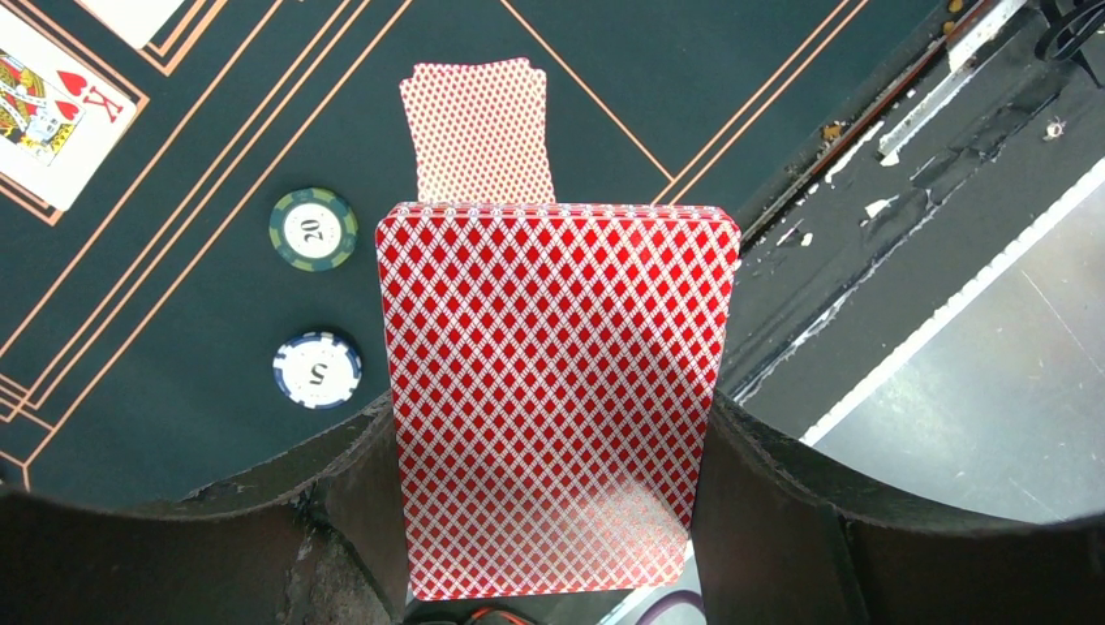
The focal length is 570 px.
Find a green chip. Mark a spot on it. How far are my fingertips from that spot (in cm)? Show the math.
Where the fingertips would meet: at (557, 384), depth ≈ 14.9 cm
Green chip: at (312, 222), depth ≈ 27.1 cm
Forward = object depth - fingertip depth = 27.1 - 14.9 = 12.2 cm
Right of the fingertips ≈ -12.0 cm
Down from the fingertips ≈ -6.4 cm
Total distance = √(forward² + right² + down²) = √(12.2² + (-12.0)² + (-6.4)²) = 18.3 cm
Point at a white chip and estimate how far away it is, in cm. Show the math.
Position in the image: (315, 363)
Edges: (274, 370), (360, 370)
Size in pixels = 360 - 274 = 86 px
Physical size ≈ 4.3 cm
Distance = focal length × physical size / size in pixels = 570 × 4.3 / 86 = 28.5 cm
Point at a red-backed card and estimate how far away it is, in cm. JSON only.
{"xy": [558, 300], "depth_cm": 10.1}
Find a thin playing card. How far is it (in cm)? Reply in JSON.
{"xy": [67, 137], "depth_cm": 25.3}
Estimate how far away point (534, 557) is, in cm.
12.3
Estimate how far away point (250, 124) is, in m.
0.26
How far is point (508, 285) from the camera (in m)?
0.10
